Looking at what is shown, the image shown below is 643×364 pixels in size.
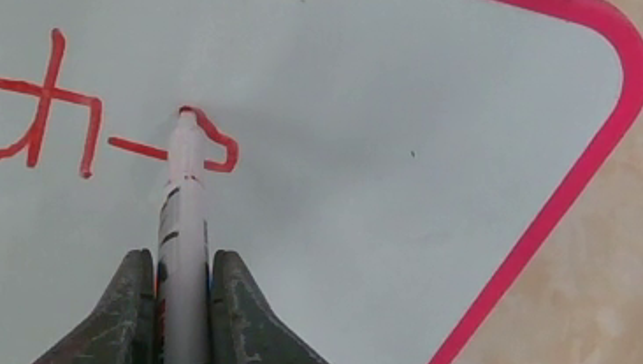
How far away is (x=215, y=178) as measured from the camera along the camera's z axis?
196 mm

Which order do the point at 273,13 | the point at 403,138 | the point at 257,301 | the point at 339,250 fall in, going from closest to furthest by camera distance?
1. the point at 257,301
2. the point at 273,13
3. the point at 403,138
4. the point at 339,250

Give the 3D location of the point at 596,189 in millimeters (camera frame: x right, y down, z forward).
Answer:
(148, 3, 441)

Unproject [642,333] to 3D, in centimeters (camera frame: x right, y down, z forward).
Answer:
(17.2, 8.2, 44.2)

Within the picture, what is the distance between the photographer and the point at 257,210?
0.204m

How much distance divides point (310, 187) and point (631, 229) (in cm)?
30.0

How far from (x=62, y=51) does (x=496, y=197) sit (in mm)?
115

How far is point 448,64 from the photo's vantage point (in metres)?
0.181

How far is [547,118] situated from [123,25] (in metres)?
0.103

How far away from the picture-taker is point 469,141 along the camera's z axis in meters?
0.193

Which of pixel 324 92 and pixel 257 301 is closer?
pixel 257 301

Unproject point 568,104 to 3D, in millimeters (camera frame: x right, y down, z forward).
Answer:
(57, -18, 188)

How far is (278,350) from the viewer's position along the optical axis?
0.092 meters

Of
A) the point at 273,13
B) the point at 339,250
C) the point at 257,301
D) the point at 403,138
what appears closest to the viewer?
the point at 257,301

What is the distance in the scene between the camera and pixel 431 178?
0.200 metres

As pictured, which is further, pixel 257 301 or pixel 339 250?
pixel 339 250

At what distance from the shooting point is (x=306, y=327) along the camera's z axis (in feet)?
0.751

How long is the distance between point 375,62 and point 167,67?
49mm

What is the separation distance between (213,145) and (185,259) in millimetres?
69

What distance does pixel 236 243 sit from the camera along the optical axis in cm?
21.1

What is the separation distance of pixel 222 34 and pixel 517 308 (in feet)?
0.966

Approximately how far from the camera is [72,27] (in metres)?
0.168

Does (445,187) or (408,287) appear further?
(408,287)
